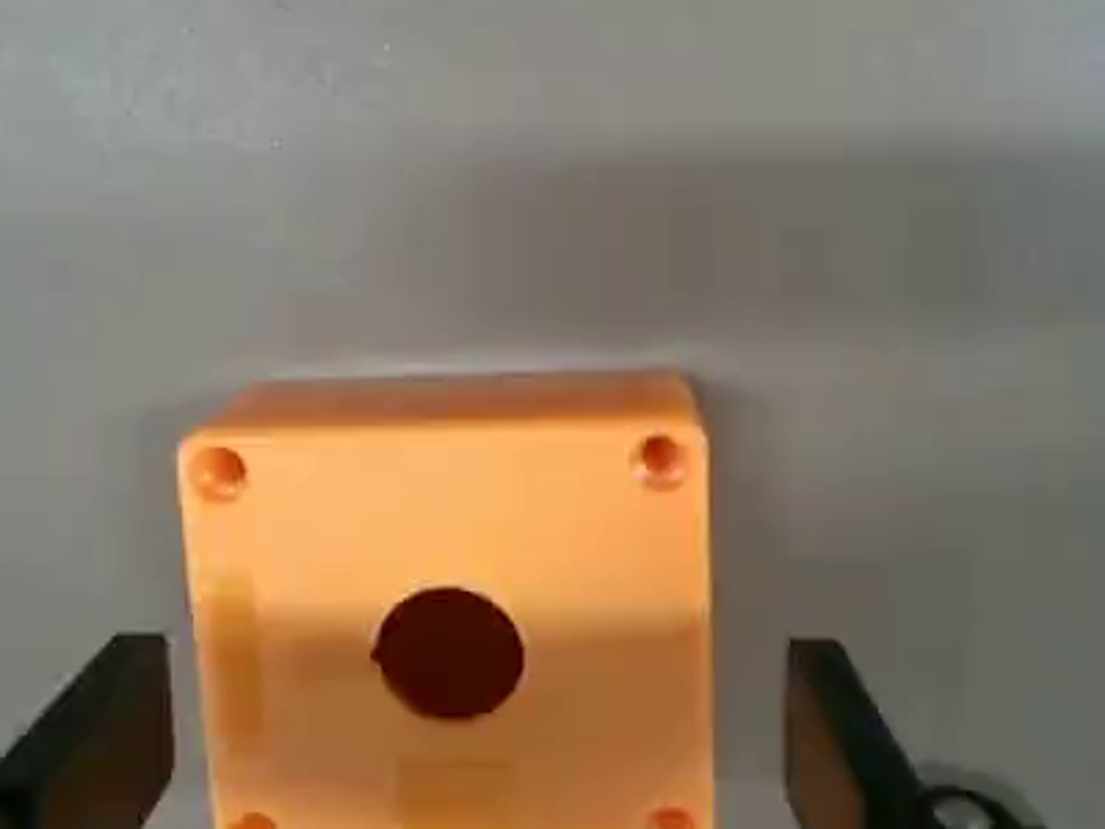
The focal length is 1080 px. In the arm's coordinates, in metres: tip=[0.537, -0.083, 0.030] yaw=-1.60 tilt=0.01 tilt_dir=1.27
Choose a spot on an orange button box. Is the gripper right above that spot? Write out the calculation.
Orange button box: pixel (448, 612)
Where the gripper would land: (486, 640)
Gap right in the picture ≈ -0.005 m
Gap up in the picture ≈ 0.005 m
Picture right, in the arm's axes = (cos(yaw), sin(yaw)) = (cos(-1.60), sin(-1.60)) = (-0.029, -1.000)
Picture up, in the arm's axes = (-sin(yaw), cos(yaw)) = (1.000, -0.029)
Move = gap right · picture right + gap up · picture up = -0.005 · (-0.029, -1.000) + 0.005 · (1.000, -0.029) = (0.005, 0.005) m
New position = tip + move = (0.537, -0.083) + (0.005, 0.005) = (0.542, -0.078) m
Length of the move = √(0.005² + 0.005²) = 0.007 m
Lined up (within 0.02 m)? 0.007 < 0.02, so yes
